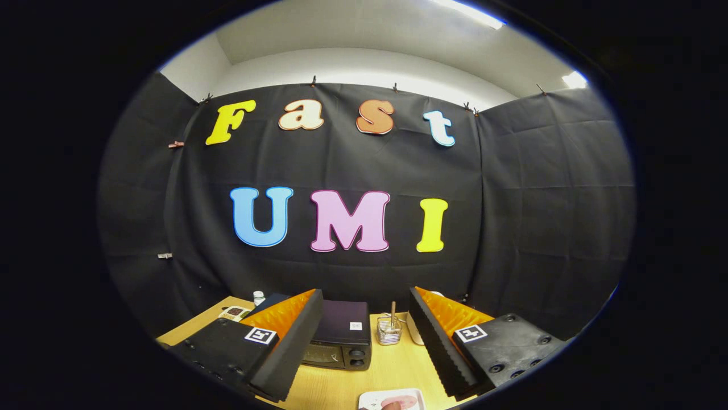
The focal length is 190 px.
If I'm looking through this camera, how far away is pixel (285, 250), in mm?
780
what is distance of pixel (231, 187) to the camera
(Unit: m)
0.736
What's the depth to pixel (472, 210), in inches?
37.8
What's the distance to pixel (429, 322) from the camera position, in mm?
87
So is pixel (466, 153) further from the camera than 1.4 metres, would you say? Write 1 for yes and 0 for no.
0
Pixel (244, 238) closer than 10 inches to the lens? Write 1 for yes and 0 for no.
0
